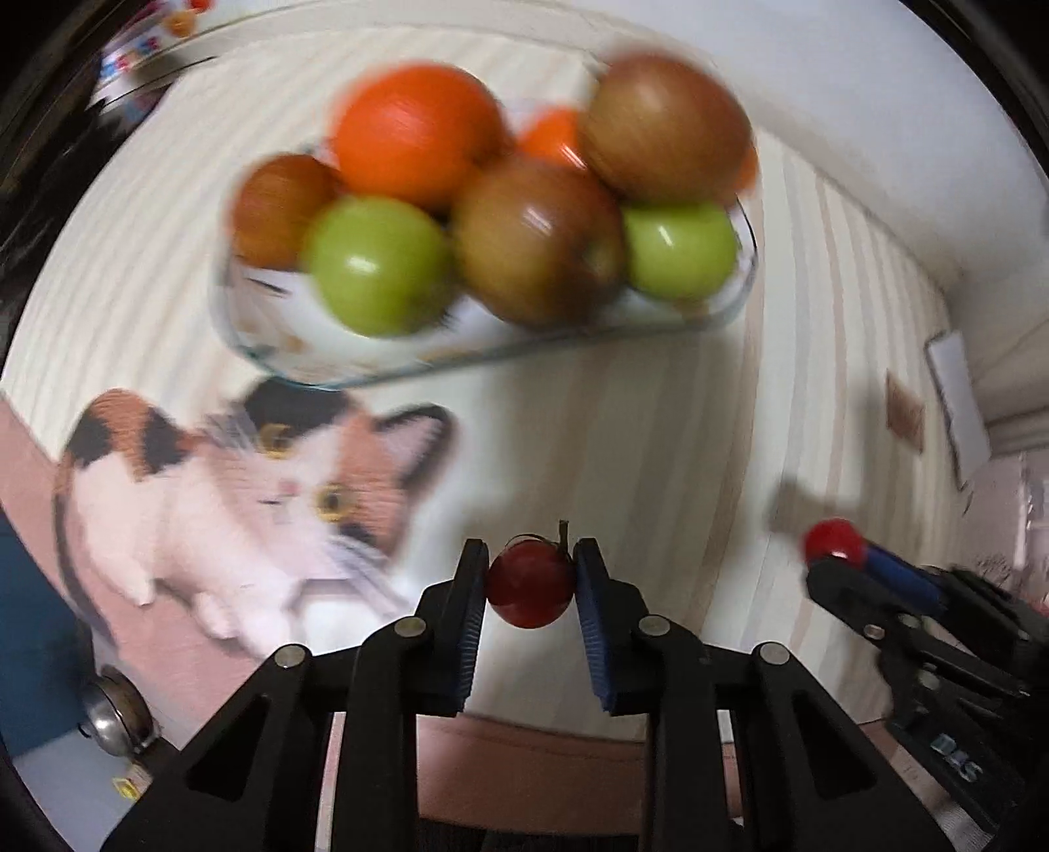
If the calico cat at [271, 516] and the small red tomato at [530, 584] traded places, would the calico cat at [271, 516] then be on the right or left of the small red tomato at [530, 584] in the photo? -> Right
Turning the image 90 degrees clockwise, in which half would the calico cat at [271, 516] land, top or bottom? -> Top
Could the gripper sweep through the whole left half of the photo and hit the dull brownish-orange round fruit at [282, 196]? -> Yes
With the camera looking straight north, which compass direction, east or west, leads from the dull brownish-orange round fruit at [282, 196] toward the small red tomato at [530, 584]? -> East
